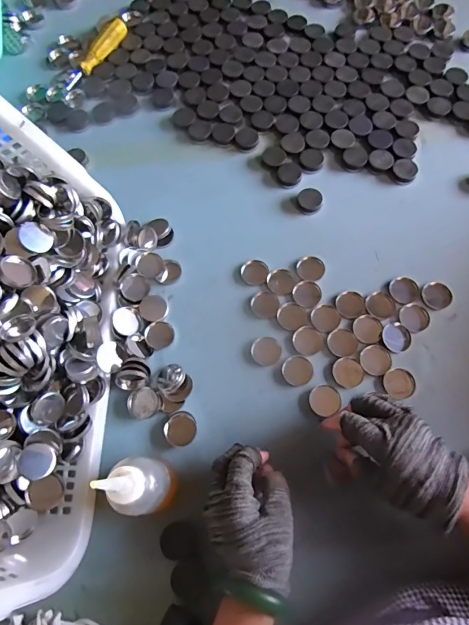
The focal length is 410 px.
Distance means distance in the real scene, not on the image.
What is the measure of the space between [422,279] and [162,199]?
0.358 metres

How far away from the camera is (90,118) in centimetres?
60.7

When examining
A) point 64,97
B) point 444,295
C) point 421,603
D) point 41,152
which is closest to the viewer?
point 421,603

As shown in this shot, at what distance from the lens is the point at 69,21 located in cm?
68.7

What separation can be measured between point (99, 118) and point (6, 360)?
401mm

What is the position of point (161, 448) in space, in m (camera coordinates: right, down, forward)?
(-0.079, 0.147, 0.439)

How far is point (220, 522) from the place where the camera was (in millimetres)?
362

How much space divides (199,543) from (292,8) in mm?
805

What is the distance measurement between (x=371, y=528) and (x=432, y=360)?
19.2 centimetres

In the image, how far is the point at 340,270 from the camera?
504 millimetres

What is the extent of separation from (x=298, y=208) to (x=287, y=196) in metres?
0.025

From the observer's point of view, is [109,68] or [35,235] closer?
[35,235]

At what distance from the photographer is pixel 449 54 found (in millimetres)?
622

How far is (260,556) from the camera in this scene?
1.123ft

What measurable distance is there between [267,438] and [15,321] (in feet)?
0.958

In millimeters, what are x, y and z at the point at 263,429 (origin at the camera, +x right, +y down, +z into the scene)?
(32, 130, 452)

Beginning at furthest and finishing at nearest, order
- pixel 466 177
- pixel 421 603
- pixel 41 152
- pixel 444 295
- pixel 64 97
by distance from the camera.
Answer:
pixel 64 97 → pixel 466 177 → pixel 444 295 → pixel 41 152 → pixel 421 603

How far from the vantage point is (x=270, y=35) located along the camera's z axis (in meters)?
0.646

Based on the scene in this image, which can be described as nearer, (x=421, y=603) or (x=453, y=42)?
(x=421, y=603)

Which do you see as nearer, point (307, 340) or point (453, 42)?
point (307, 340)

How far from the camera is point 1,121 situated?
0.387 meters

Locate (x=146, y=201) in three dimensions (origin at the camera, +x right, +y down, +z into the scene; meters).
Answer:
(-0.123, -0.155, 0.566)

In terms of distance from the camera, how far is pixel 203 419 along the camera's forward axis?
45.6 centimetres
